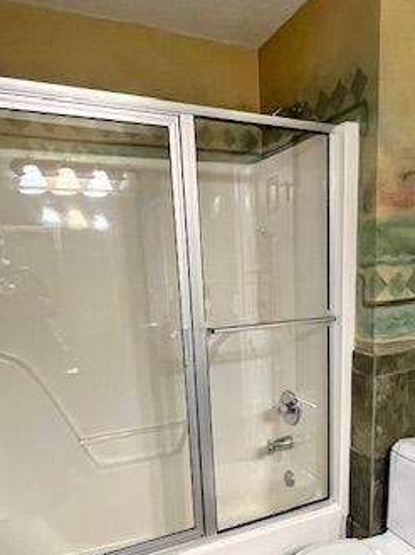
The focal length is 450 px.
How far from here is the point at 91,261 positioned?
2.18 metres

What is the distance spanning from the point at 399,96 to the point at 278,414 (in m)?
1.38

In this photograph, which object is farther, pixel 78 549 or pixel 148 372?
pixel 148 372

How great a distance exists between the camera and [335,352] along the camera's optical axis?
1730mm

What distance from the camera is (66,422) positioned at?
2.10m

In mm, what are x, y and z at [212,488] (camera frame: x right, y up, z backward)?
(16, -784, -1554)

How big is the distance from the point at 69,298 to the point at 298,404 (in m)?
1.15

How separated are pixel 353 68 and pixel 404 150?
0.34 meters

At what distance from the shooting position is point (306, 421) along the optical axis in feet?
6.32

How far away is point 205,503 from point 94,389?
85cm

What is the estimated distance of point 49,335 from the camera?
6.90 ft

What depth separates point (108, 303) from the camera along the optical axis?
7.17ft

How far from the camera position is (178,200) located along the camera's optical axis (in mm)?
1565

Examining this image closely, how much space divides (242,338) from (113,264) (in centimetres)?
69

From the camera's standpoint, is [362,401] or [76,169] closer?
[362,401]

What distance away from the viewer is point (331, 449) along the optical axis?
1745 mm

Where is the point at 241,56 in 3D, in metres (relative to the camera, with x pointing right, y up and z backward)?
(0.17, 0.98, -2.34)

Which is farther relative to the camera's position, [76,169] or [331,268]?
[76,169]

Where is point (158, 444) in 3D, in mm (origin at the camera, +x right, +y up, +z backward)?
(-237, -822, -2108)

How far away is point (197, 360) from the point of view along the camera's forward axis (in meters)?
1.56

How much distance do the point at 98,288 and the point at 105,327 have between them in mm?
180
